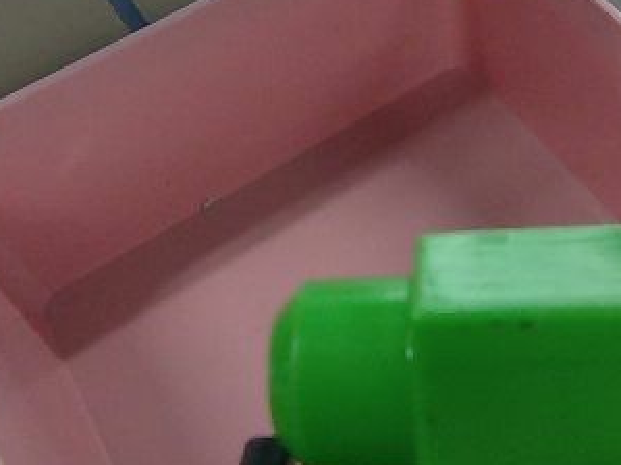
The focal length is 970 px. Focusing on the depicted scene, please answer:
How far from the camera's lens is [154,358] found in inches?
15.91

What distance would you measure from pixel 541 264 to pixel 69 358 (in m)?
0.31

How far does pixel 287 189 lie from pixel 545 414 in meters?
0.31

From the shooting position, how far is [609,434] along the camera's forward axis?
4.97 inches

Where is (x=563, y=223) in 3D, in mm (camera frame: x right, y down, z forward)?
(106, -4, 400)

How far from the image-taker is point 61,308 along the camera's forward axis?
0.42 metres

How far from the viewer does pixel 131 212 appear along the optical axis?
41.9 cm

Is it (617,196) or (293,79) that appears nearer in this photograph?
(617,196)

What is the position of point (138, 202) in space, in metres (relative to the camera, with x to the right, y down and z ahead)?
(-0.072, -0.013, 0.416)

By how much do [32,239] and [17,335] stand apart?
4.4 cm

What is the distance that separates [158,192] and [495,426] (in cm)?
30.5

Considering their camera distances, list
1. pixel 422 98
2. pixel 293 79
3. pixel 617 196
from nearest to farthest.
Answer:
1. pixel 617 196
2. pixel 293 79
3. pixel 422 98

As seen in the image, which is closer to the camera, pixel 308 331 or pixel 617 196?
pixel 308 331

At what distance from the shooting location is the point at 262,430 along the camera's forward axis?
0.38m

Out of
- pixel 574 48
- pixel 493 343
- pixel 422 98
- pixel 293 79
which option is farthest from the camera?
pixel 422 98

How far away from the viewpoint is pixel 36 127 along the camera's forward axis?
36.5cm

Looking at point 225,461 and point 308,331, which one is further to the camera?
point 225,461

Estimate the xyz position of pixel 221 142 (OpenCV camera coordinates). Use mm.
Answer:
(-38, -39, 416)

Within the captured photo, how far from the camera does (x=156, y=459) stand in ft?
1.25

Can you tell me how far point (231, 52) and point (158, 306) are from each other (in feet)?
0.36

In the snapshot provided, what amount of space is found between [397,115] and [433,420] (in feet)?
1.07

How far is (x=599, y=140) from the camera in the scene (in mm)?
374

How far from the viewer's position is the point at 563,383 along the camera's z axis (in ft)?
0.41
